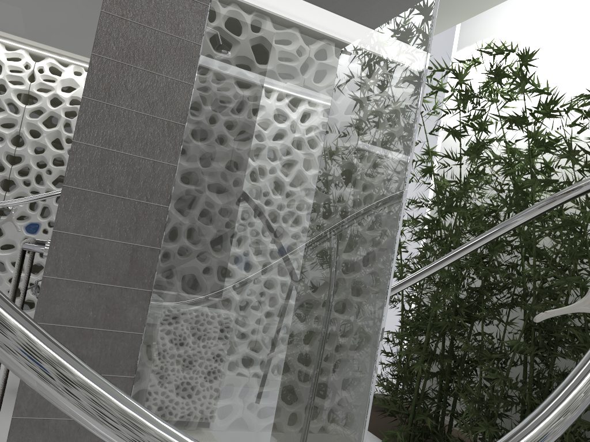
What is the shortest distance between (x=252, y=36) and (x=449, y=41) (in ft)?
33.8

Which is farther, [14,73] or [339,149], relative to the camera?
[14,73]

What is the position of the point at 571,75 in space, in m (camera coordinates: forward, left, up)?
(4.91, -2.65, 1.40)

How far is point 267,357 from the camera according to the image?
68.9 inches

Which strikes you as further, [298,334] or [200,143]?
[298,334]

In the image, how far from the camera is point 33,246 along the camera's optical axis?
1.62 m

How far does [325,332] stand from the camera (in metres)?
1.84

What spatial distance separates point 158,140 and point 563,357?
12.4ft

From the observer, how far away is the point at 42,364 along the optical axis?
0.61 meters

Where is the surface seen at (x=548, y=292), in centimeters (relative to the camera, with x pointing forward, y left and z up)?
(388, -193, -54)

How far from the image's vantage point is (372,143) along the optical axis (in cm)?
192

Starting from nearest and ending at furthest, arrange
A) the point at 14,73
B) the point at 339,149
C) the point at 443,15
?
the point at 339,149, the point at 443,15, the point at 14,73

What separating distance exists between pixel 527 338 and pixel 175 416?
349 centimetres

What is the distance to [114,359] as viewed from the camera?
60.7 inches

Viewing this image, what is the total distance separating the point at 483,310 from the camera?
13.9 ft

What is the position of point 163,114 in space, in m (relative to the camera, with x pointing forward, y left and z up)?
(1.60, 0.41, 0.33)

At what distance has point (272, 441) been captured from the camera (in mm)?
1759

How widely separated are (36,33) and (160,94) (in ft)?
14.9

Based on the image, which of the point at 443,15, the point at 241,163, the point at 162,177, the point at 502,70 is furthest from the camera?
the point at 443,15

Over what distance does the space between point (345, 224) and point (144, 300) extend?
2.47 ft

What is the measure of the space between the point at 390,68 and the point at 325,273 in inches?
32.3

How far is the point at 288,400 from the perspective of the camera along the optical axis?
1784 mm
